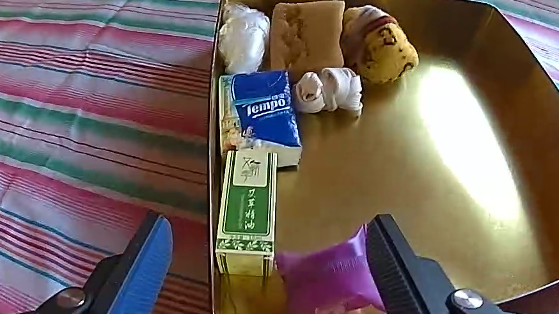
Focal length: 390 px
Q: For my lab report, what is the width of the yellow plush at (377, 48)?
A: Around 5.2 cm
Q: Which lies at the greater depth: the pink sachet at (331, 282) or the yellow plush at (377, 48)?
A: The yellow plush
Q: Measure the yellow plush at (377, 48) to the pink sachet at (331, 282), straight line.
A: Around 18.3 cm
